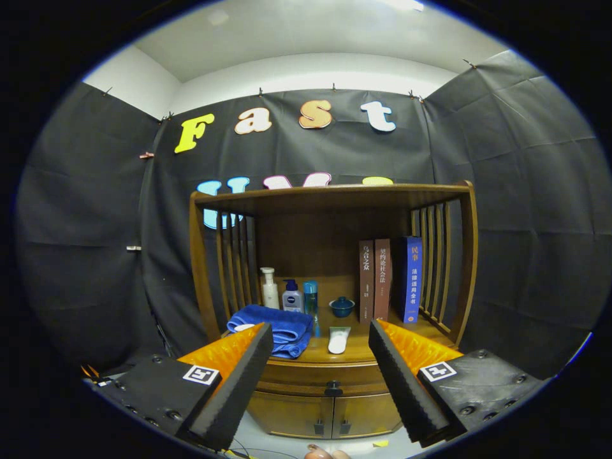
From where the picture was taken, the drawer at (322, 376) is about 323 millimeters away.
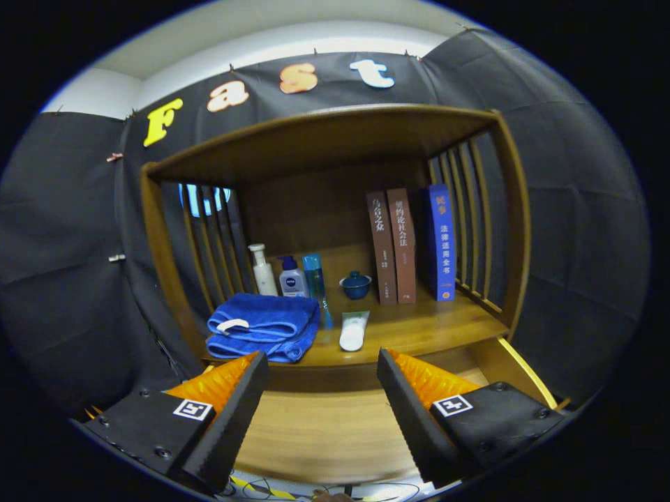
From where the picture was taken, the folded blue towel at (264, 326) is about 344 millimeters away.
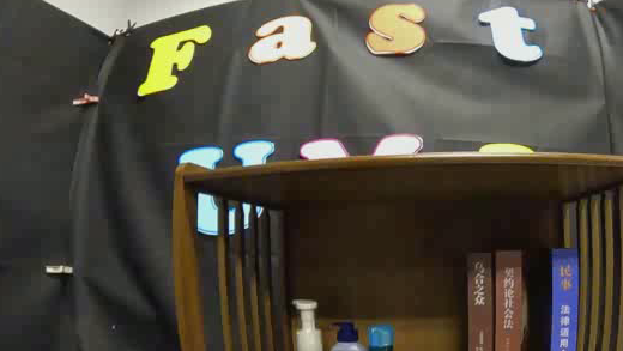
From where the picture was taken, pixel (104, 309) is about 1180 millimeters away.
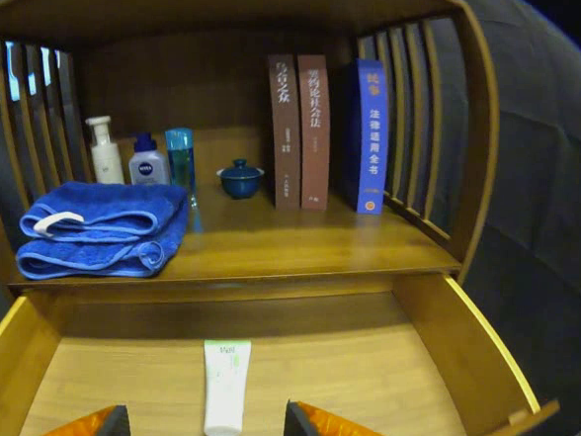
From where the picture was taken, the open drawer at (462, 345) is about 296 millimeters away.
